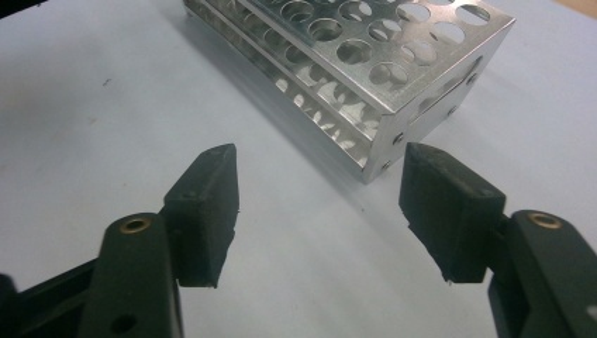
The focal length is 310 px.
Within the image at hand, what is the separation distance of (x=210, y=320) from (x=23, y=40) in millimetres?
312

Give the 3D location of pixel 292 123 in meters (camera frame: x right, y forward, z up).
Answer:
(-0.004, 0.229, 0.034)

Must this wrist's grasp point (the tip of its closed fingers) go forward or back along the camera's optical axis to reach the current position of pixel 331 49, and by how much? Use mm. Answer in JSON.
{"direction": "forward", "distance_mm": 47}

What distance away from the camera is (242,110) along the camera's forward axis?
23.7 centimetres

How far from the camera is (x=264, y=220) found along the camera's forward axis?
193mm

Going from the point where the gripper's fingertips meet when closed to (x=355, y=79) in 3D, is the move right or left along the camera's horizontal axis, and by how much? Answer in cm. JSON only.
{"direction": "right", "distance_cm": 1.9}

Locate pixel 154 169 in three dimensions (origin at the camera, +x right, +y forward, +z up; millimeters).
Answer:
(-101, 213, -1)

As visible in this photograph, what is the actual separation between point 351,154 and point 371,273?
74mm

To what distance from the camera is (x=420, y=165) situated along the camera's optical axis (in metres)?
0.092

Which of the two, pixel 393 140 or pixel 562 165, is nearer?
pixel 393 140

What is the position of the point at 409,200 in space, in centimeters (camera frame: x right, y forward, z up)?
(3.6, 10.0, -1.0)

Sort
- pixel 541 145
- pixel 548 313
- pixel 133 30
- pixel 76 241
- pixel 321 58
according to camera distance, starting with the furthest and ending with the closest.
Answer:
pixel 133 30
pixel 541 145
pixel 76 241
pixel 321 58
pixel 548 313

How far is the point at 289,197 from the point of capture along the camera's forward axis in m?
0.200

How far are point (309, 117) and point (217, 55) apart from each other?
111mm

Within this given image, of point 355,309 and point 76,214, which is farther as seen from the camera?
point 76,214

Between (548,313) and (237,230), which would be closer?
(548,313)

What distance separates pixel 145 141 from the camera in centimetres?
22.5

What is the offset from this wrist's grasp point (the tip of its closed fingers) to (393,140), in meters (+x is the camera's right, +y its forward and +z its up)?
(0.044, 0.058, 0.023)

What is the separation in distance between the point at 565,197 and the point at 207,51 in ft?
0.945

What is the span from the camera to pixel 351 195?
0.654 feet

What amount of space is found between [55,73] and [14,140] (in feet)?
0.226

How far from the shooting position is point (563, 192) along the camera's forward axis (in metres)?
0.194

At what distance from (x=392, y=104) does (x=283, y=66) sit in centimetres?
8.6

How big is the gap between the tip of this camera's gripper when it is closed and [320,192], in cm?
8.9

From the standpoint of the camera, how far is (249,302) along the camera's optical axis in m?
0.170

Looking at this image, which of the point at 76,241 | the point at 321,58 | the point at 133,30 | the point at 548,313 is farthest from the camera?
the point at 133,30

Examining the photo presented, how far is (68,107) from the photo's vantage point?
24.2 cm
